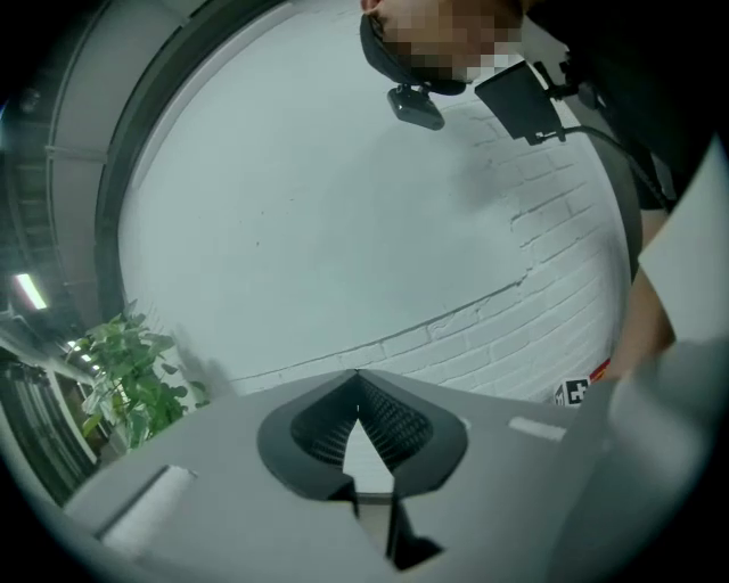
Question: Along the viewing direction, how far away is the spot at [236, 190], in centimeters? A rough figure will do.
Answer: Close to 37 centimeters.

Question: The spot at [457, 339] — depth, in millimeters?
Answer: About 349 millimeters.

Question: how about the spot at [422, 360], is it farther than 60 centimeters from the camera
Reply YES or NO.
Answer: NO.

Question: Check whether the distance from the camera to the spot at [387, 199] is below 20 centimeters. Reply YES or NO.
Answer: NO.

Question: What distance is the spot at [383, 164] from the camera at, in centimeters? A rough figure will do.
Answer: It's about 31 centimeters away.

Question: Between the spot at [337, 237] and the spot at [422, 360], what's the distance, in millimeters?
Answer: approx 334 millimeters

